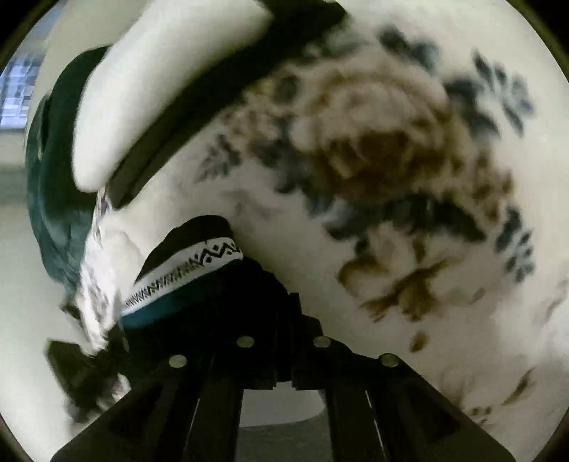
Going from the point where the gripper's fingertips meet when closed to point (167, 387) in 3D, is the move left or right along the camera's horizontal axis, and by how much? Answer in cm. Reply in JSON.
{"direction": "left", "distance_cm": 3.7}

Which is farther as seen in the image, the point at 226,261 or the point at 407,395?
the point at 226,261

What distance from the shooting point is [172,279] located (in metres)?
0.105

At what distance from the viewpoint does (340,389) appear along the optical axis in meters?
0.055

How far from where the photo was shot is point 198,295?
105mm

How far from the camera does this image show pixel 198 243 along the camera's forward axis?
0.355ft

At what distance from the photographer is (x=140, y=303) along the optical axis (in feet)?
0.338

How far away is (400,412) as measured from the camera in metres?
0.042

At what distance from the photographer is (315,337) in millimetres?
81

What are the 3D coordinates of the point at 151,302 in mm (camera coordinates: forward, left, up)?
(103, 74, -35)

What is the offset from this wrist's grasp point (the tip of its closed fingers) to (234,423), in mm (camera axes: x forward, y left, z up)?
(-87, 14, -12)

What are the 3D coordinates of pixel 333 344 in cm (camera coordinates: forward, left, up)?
(7.6, -1.9, -4.0)

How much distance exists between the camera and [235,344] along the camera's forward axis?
0.074 meters

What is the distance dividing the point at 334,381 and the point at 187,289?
84 millimetres

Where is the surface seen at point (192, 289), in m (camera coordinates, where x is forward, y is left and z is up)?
(0.105, 0.047, -0.025)

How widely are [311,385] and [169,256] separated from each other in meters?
0.093

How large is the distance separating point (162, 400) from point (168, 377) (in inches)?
0.41

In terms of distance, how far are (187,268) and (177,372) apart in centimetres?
6.0

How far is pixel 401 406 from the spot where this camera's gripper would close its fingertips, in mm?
93

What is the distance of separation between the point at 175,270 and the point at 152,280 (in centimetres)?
1.7

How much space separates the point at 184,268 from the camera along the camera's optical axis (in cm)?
10.6

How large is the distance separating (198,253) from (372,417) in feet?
0.340
